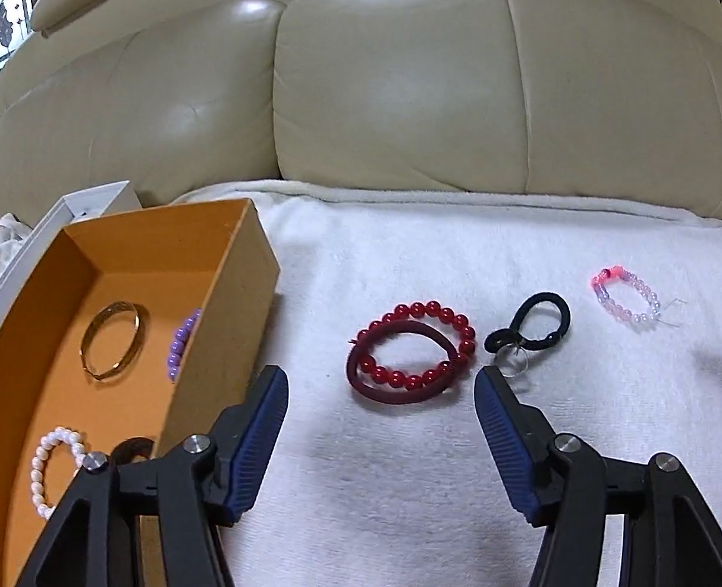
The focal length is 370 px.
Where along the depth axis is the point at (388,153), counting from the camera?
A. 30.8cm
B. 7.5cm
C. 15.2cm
A
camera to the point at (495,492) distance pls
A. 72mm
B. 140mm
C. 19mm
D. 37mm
B
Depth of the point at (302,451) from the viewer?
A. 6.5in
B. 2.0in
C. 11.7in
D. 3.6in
A
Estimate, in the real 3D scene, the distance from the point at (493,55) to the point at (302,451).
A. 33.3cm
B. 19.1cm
A
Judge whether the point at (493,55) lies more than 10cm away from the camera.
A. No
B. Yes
B
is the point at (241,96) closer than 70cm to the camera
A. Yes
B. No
A
